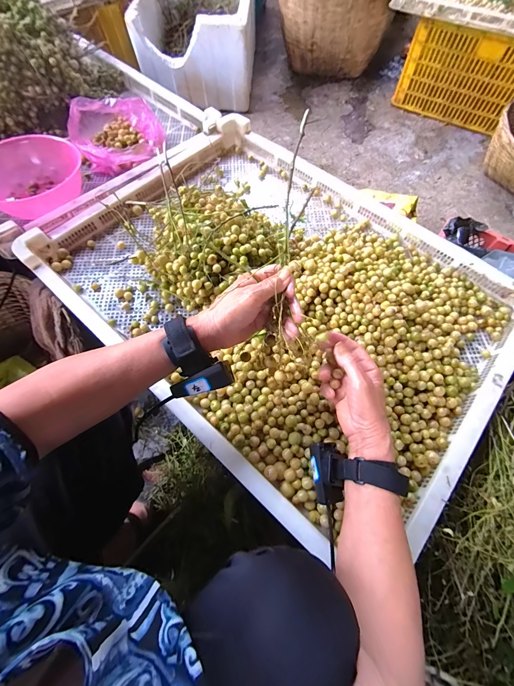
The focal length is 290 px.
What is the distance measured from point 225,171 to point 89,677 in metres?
0.809

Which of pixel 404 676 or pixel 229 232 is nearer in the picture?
pixel 404 676

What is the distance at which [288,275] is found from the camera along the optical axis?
1.053 ft

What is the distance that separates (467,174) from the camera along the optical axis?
109.5 centimetres

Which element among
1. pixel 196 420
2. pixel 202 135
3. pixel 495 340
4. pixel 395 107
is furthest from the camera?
pixel 395 107

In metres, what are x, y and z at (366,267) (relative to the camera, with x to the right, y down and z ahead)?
(0.209, -0.145, 0.535)

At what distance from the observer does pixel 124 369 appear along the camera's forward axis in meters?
0.300

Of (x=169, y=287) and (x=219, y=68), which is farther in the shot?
(x=219, y=68)

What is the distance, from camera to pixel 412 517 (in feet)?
1.248

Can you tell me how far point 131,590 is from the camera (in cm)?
27.6

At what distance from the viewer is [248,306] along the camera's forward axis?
30.3 cm

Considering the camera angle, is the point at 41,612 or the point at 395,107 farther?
the point at 395,107

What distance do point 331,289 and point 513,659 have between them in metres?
0.593

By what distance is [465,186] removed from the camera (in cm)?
107.3

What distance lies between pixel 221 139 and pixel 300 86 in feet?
3.413

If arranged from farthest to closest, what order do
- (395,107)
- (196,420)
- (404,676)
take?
(395,107), (196,420), (404,676)

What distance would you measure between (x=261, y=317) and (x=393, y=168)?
1.174m

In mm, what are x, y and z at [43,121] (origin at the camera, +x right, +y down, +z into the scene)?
(-573, -599, 780)

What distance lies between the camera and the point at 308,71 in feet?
4.466

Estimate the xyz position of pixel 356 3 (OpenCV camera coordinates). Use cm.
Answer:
(40.0, -135.1, 108.5)

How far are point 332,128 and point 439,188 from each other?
1.761ft

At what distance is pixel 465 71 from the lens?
1067mm

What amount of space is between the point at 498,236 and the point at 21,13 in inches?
53.54
